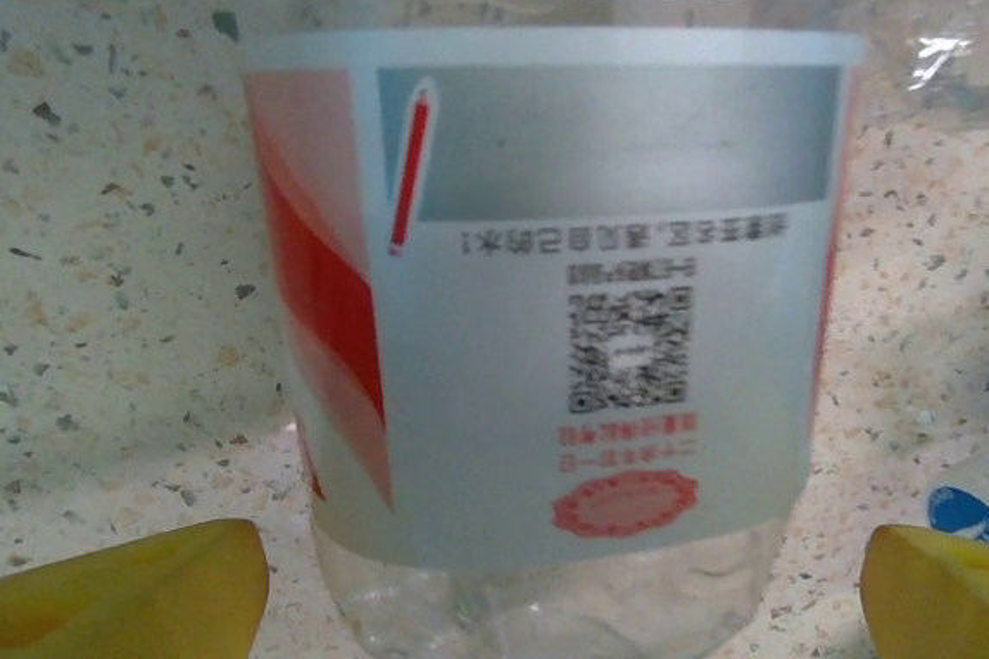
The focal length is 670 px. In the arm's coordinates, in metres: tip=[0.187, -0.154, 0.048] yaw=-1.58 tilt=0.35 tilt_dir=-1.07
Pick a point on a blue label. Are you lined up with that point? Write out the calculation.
Blue label: pixel (957, 513)
Where the gripper would land: (502, 437)
Gap right in the image ≈ 0.083 m
Gap up in the image ≈ -0.016 m
Image right, in the arm's axes = (cos(yaw), sin(yaw)) = (cos(-1.58), sin(-1.58)) = (-0.009, -1.000)
Image up, in the arm's axes = (-sin(yaw), cos(yaw)) = (1.000, -0.009)
Move = gap right × image right + gap up × image up = 0.083 × (-0.009, -1.000) + (-0.016) × (1.000, -0.009) = (-0.017, -0.083) m
New position = tip + move = (0.187, -0.154) + (-0.017, -0.083) = (0.170, -0.237) m
Distance to move = √((-0.017)² + (-0.083)²) = 0.085 m
Lined up (within 0.02 m)? 0.085 ≥ 0.02, so no
